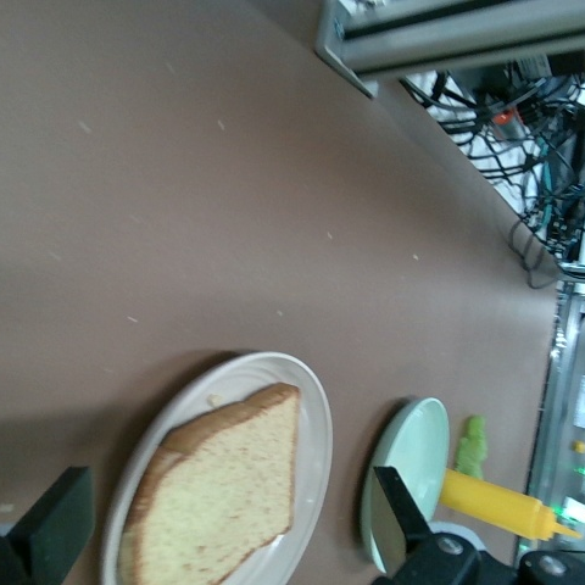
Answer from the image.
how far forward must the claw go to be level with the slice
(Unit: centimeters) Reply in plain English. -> It's 11.3 centimetres.
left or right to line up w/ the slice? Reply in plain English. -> I'm going with left.
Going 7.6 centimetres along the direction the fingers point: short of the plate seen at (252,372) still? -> Yes
